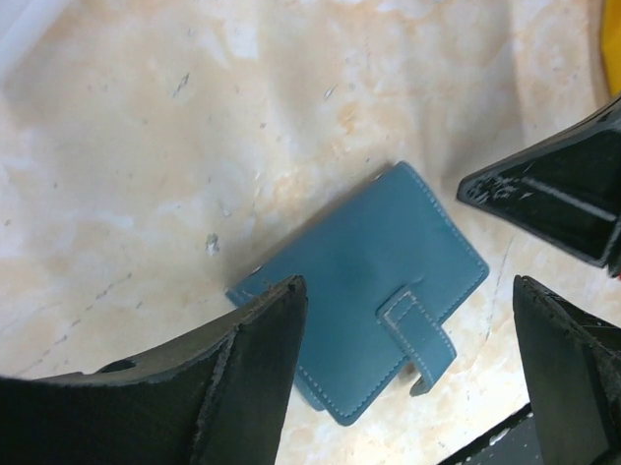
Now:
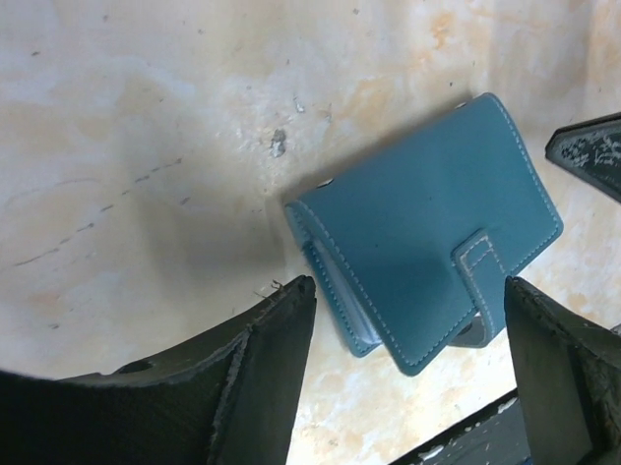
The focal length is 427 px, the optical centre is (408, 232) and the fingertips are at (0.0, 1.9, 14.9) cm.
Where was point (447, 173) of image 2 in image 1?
[364, 242]
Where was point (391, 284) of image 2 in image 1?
[320, 347]
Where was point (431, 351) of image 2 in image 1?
[365, 401]
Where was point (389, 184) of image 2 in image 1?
[308, 262]
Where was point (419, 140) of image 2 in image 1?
[335, 218]
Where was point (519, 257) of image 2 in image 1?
[446, 303]
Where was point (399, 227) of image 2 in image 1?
[321, 298]
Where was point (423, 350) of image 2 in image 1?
[357, 401]
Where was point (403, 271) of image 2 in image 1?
[329, 335]
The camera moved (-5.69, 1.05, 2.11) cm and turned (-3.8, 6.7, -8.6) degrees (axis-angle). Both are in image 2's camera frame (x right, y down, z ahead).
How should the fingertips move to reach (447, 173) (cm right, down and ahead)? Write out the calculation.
In image 1: (364, 242)
Lens distortion: small
Corrected for the turn = (364, 242) rotated by (3.8, -6.7, 8.6) degrees = (314, 203)
Disparity in x = 314 − 447 = -133 px
Pixels from centre = 314 − 408 = -94 px
Depth = (focal length × move right − pixels from centre × move ahead) ÷ disparity = (427 × (-5.69) − (-94) × 2.11) ÷ (-133) = (-2429.63 − (-198.34)) ÷ (-133) = -2231.29 ÷ (-133) = 16.8 cm
Right of the camera = (x − centre x) × depth ÷ focal length = (447 − 408) × 16.8 ÷ 427 = 1.5 cm
Down from the camera = (y − centre y) × depth ÷ focal length = (173 − 232) × 16.8 ÷ 427 = -2.3 cm
Offset = (right, down, depth) − fingertips = (1.5, -2.3, 16.8) − (0.0, 1.9, 14.9) = (1.5, -4.2, 1.9) cm
If I closed now, would that point be between the fingertips? no
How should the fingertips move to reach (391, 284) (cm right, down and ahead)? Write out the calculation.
In image 1: (320, 347)
Lens distortion: small
Corrected for the turn = (320, 347) rotated by (3.8, -6.7, 8.6) degrees = (254, 302)
Disparity in x = 254 − 391 = -137 px
Pixels from centre = 254 − 408 = -154 px
Depth = (focal length × move right − pixels from centre × move ahead) ÷ disparity = (427 × (-5.69) − (-154) × 2.11) ÷ (-137) = (-2429.63 − (-324.94)) ÷ (-137) = -2104.69 ÷ (-137) = 15.4 cm
Right of the camera = (x − centre x) × depth ÷ focal length = (391 − 408) × 15.4 ÷ 427 = -0.6 cm
Down from the camera = (y − centre y) × depth ÷ focal length = (284 − 232) × 15.4 ÷ 427 = 1.9 cm
Offset = (right, down, depth) − fingertips = (-0.6, 1.9, 15.4) − (0.0, 1.9, 14.9) = (-0.6, 0.0, 0.5) cm
If I closed now, would that point be between the fingertips? yes
